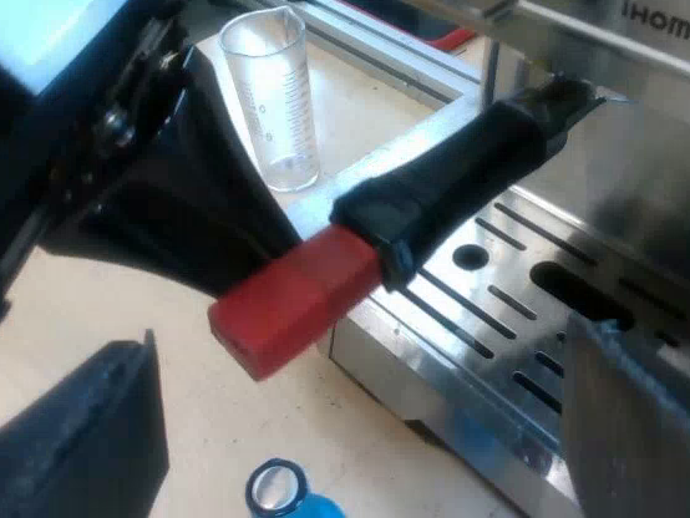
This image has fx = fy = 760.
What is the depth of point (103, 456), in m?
0.087
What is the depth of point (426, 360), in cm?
35.3
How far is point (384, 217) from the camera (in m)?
0.253
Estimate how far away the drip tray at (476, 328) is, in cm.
38.1
